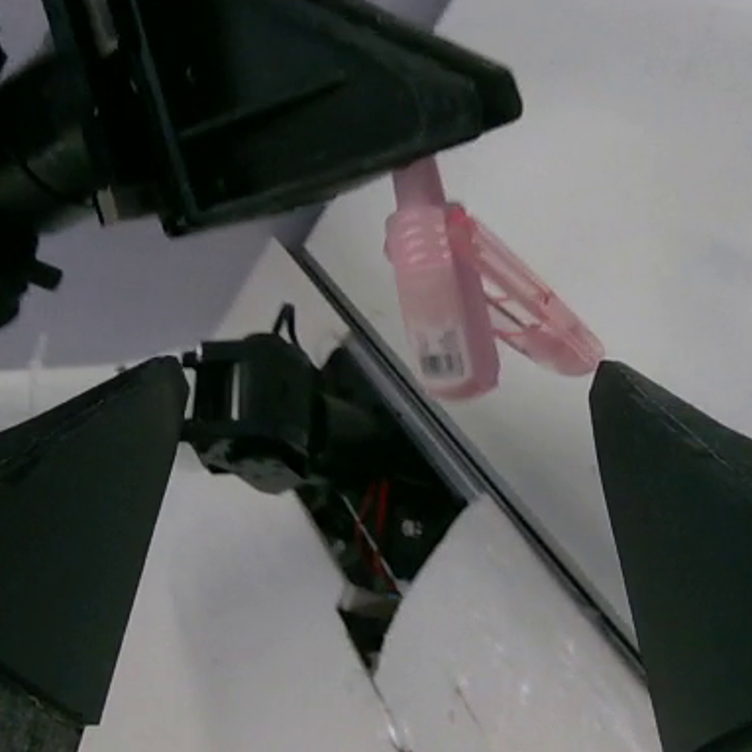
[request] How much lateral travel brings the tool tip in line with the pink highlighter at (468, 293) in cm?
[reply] right 1.9 centimetres
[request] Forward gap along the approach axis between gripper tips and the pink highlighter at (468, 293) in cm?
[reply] 3.8 centimetres
